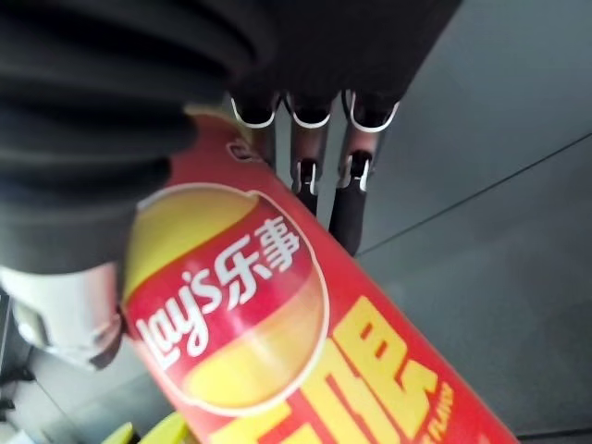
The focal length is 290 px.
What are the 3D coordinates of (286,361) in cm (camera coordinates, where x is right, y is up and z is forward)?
(0.1, -2.9, 6.8)

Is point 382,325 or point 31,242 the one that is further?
point 382,325

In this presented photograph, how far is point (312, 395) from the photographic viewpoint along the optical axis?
0.066 meters

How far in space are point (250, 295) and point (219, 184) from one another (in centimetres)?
3.2

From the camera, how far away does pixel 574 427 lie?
0.223 m

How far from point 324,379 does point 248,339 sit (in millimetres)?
20

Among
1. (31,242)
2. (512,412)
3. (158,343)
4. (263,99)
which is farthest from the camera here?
(512,412)

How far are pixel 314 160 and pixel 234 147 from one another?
4.6 cm

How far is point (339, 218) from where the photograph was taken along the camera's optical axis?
0.419ft

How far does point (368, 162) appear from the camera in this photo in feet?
0.384

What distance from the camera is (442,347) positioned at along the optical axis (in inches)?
10.06

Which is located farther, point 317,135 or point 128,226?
point 317,135

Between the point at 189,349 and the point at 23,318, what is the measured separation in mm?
36

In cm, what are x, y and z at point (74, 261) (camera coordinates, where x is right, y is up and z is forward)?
(-4.1, -0.5, 5.7)

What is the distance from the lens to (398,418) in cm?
6.7

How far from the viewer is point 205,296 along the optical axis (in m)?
0.071

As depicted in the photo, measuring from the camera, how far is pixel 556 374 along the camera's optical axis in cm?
21.8

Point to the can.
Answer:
[306, 352]
